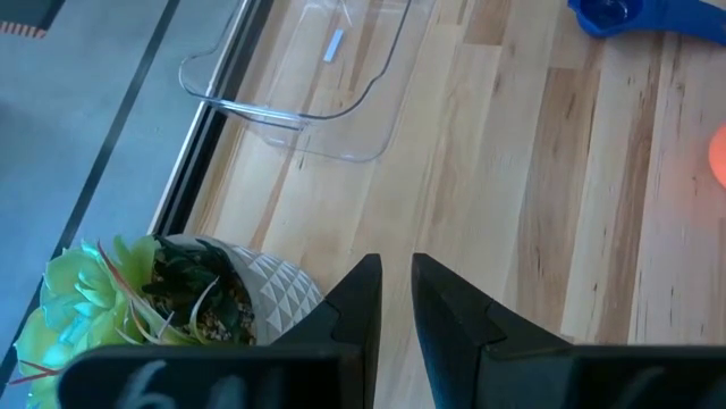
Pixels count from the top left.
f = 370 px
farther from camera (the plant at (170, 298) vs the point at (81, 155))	the point at (81, 155)
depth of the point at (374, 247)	33 cm
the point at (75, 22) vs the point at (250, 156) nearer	the point at (250, 156)
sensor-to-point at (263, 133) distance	40 cm
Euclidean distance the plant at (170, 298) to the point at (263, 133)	25 cm
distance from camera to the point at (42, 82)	194 cm
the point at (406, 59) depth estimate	38 cm
